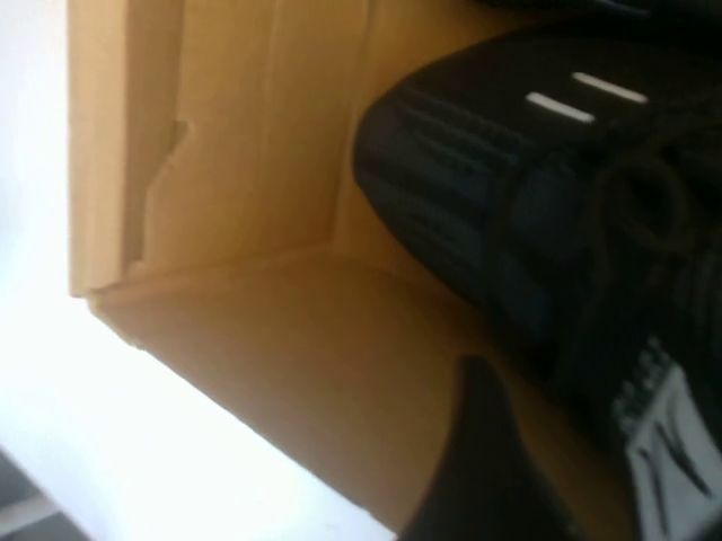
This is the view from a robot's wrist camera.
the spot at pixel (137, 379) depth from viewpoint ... 47.0 centimetres.
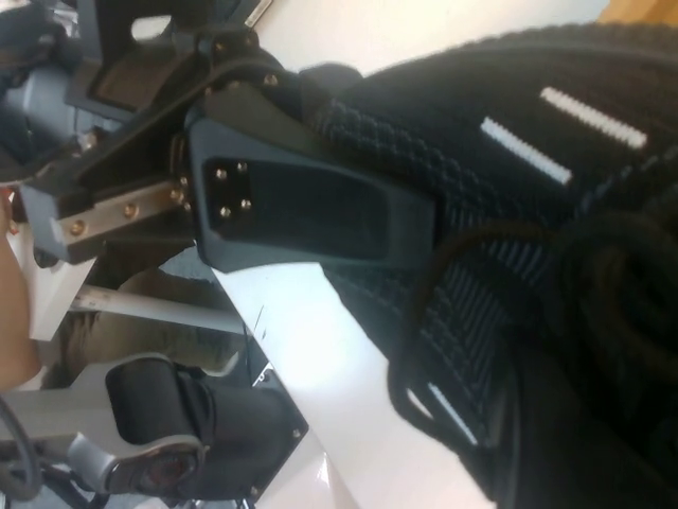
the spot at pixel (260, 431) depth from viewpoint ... 53.9 centimetres.
